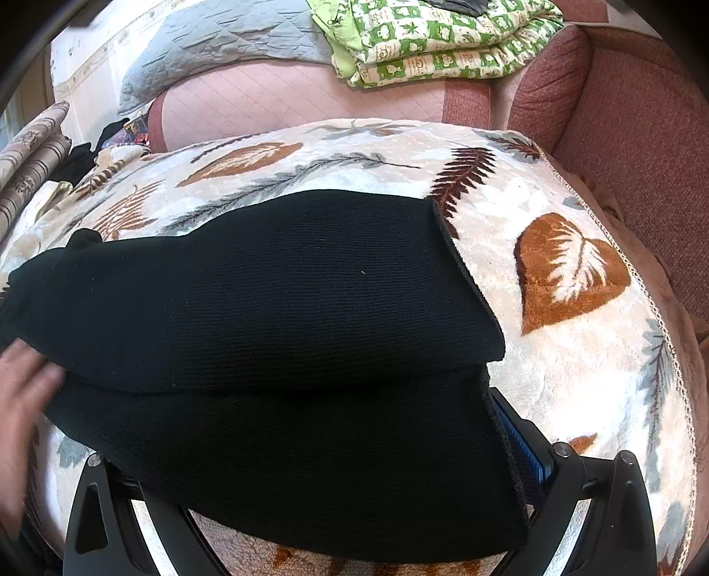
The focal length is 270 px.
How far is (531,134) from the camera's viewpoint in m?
0.38

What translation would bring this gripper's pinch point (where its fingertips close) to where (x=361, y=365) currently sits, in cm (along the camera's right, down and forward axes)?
(0.0, -2.2, -5.4)

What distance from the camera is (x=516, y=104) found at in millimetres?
341

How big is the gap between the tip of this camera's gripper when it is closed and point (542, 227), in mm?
202

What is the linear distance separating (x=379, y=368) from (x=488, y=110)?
0.57 meters

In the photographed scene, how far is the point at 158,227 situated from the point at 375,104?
0.41m

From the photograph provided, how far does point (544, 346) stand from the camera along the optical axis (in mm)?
121

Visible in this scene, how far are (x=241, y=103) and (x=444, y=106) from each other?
1.287 ft

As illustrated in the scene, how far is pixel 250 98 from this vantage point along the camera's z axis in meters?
0.38

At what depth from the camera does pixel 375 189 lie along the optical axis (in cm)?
20.6

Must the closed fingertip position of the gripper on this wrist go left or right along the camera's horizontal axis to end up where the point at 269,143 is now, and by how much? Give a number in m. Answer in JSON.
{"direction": "left", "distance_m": 0.126}

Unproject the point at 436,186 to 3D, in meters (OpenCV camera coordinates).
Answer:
(0.072, -0.115, 0.221)

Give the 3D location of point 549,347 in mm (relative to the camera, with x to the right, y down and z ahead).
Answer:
(103, 18, 120)

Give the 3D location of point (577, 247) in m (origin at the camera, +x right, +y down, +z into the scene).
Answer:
(0.189, -0.057, 0.172)

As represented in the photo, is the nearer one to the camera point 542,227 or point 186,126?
point 542,227

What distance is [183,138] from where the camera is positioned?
0.43m

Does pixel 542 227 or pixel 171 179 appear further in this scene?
pixel 171 179

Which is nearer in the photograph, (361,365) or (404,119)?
(361,365)

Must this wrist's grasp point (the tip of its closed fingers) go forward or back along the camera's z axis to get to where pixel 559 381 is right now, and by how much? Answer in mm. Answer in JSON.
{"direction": "back", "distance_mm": 22}

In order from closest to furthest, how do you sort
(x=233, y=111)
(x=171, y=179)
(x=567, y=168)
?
(x=171, y=179) → (x=567, y=168) → (x=233, y=111)

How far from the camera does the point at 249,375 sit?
7.3 cm

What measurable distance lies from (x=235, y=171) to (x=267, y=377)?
286 millimetres

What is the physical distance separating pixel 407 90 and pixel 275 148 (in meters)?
0.27

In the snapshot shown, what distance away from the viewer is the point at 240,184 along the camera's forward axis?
23.6 cm

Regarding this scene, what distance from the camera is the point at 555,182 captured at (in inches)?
10.17

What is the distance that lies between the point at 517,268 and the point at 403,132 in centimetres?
27.7

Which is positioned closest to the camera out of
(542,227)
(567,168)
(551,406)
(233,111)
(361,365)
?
(361,365)
